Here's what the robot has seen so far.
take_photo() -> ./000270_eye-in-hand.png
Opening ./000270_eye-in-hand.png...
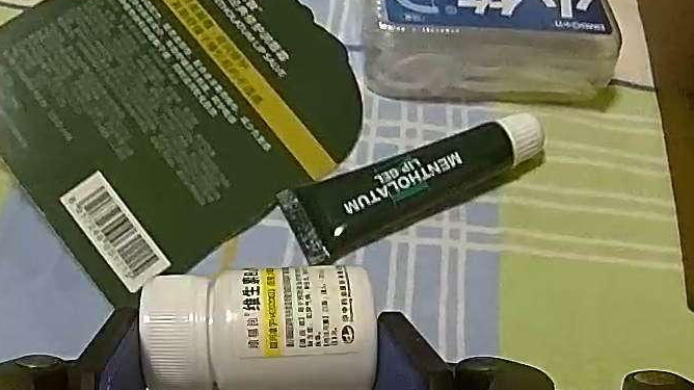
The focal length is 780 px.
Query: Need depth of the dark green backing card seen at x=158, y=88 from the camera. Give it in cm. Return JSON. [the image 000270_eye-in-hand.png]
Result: {"value_cm": 22.4}
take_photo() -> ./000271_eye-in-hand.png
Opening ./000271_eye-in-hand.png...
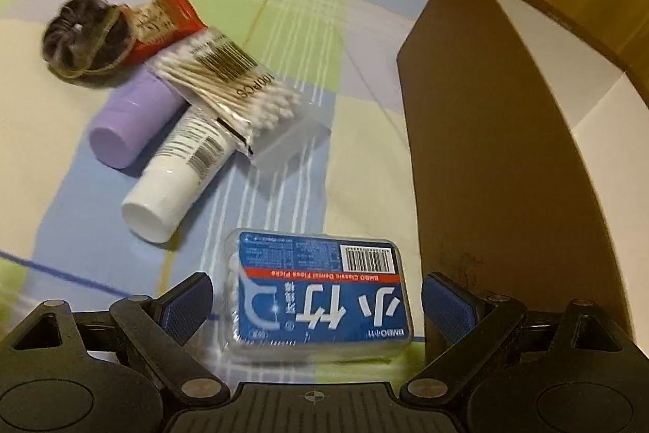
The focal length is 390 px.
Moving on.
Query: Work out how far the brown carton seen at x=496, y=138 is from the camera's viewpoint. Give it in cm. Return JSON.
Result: {"value_cm": 17.2}
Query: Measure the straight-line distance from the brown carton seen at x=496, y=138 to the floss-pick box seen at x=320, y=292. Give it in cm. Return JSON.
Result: {"value_cm": 11.0}
